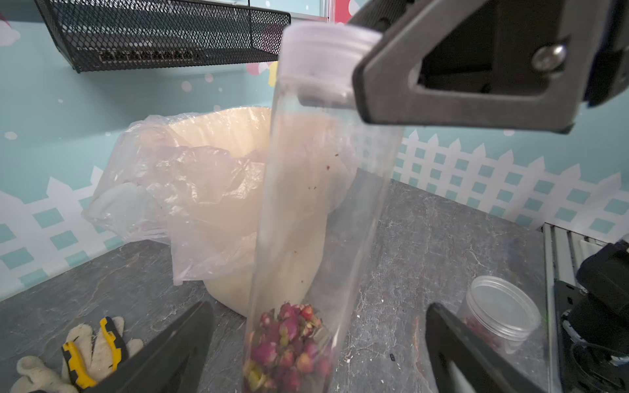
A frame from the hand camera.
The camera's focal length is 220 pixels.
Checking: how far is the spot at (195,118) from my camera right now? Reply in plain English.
Approximately 322 millimetres.
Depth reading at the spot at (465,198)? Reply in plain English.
It's 672 millimetres away.
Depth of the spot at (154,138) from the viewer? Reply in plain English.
Close to 215 millimetres.
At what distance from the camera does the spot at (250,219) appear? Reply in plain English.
The camera is 178 millimetres from the spot at (250,219).
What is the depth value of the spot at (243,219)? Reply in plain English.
175 millimetres from the camera.
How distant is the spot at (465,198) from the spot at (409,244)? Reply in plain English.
Close to 315 millimetres.
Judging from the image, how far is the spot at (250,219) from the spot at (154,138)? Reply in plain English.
About 132 millimetres, straight-line.
